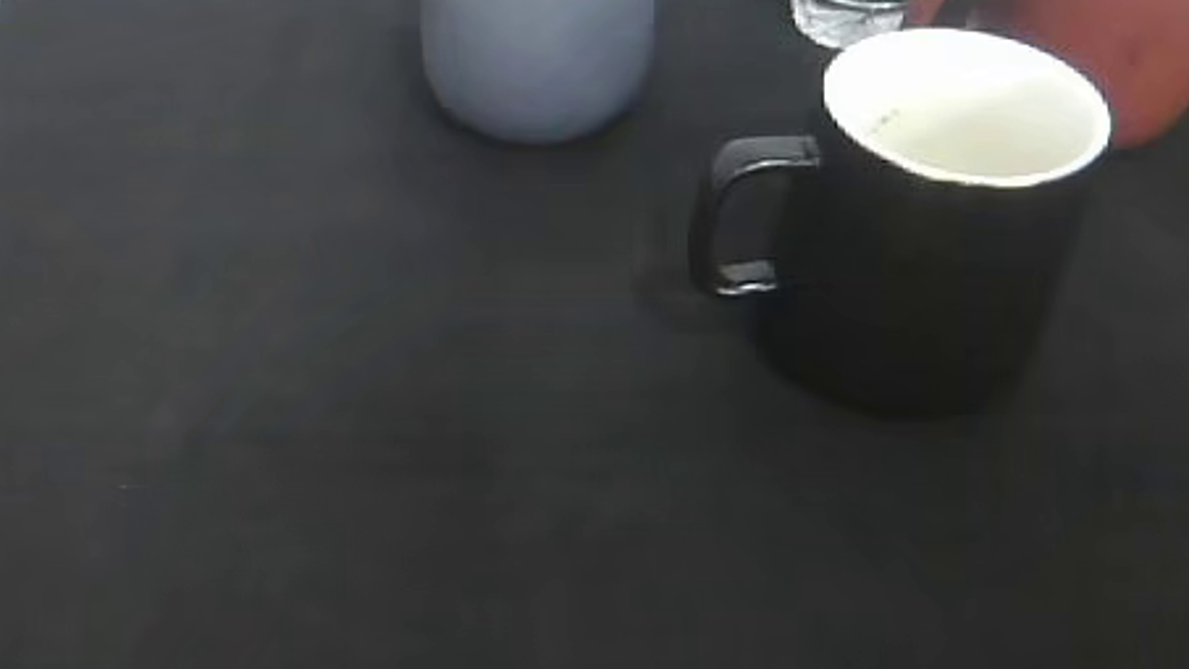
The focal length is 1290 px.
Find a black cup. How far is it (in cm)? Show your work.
Position in the image: (909, 279)
Edges: (825, 393), (949, 30)
Size in the image = √((949 - 825)² + (393 - 30)²) = 384 px
Real size ≈ 11.4 cm
Depth = focal length · real size / size in the image = 1290 · 11.4 / 384 = 38.3 cm
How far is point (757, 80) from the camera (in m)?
0.53
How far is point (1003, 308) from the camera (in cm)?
37.2
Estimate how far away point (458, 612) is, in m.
0.35
